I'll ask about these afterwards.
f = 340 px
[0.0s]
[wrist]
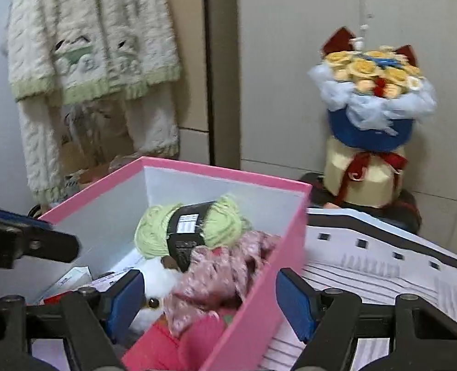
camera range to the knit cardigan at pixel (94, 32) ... 86.0cm
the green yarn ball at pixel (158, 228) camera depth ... 33.7cm
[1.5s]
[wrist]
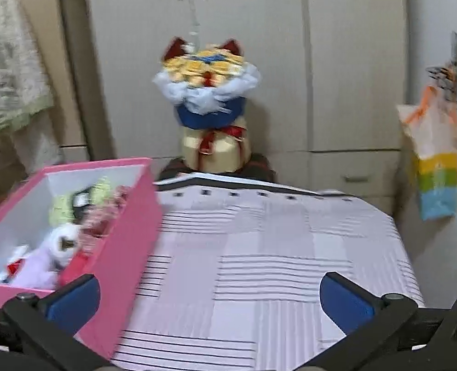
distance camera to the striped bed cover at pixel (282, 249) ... 47.4cm
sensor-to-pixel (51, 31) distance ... 110.1cm
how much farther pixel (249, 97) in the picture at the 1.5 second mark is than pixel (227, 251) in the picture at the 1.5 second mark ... 61.6cm
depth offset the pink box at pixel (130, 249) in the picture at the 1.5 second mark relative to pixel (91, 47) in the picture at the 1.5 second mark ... -80.7cm
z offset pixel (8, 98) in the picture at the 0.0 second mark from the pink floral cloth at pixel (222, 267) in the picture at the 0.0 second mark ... 102.8cm
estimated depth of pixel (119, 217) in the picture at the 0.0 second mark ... 37.4cm
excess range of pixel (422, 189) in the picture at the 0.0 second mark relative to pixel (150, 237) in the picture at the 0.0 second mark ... 52.4cm
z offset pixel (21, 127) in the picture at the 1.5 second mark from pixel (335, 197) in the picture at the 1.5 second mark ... 45.1cm
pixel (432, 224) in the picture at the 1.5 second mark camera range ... 89.0cm
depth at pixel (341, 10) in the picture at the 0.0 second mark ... 77.5cm
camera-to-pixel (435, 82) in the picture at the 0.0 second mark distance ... 74.0cm
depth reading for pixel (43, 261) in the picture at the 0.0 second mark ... 27.8cm
